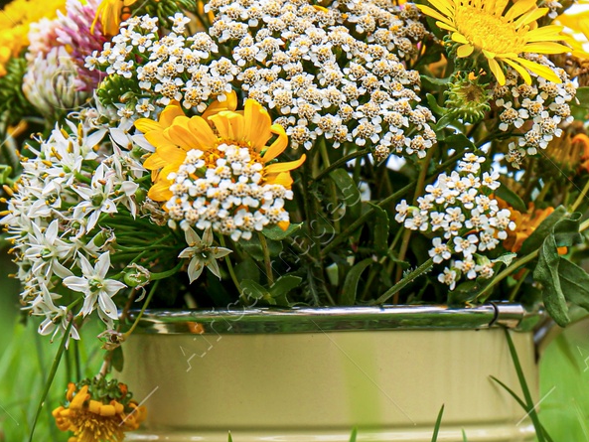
Measure longest side of the watering can rim. No need to be exact. Tell me briefly.
It comes to about 12 centimeters.
What's the 3D distance the bouquet of wildflowers located at x=326, y=132 to the watering can rim located at x=330, y=318? No need to be exact. Tell me briefly.
I get 6 centimeters.
